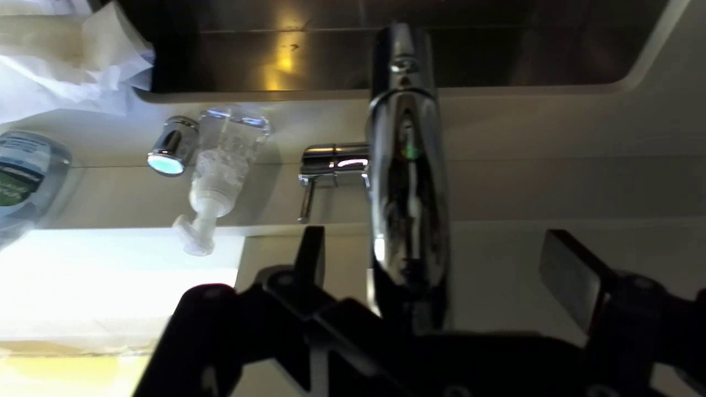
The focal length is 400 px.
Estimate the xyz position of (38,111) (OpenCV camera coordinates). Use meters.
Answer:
(-0.320, -0.090, 0.409)

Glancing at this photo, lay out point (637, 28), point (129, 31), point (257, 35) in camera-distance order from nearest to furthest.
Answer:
1. point (129, 31)
2. point (637, 28)
3. point (257, 35)

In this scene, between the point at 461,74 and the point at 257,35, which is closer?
the point at 461,74

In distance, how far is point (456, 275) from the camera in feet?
1.479

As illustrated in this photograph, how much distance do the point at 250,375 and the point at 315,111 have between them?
0.953 ft

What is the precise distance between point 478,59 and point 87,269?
580 mm

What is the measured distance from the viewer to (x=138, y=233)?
477mm

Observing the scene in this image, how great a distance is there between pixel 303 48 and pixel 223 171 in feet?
0.787

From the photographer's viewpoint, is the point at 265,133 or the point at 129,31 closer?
the point at 129,31

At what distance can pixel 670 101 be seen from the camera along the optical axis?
1.535 feet

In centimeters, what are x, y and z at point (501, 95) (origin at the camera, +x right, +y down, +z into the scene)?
(16.6, -12.0, 46.2)

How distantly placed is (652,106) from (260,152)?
0.472 metres

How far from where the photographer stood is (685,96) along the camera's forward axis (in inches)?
18.22

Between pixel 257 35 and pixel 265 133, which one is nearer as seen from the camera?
pixel 265 133

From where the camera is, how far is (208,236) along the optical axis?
36.9 cm

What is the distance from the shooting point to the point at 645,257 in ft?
1.521

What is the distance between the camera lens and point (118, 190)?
0.508 meters

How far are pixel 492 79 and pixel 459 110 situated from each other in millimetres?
67

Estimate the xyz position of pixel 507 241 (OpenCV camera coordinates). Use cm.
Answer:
(17.8, 4.9, 47.7)

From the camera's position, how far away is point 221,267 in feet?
1.712

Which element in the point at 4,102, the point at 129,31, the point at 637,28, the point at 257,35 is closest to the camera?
the point at 129,31

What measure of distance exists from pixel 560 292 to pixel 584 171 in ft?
1.455

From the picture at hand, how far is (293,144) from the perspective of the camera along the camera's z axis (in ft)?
1.670
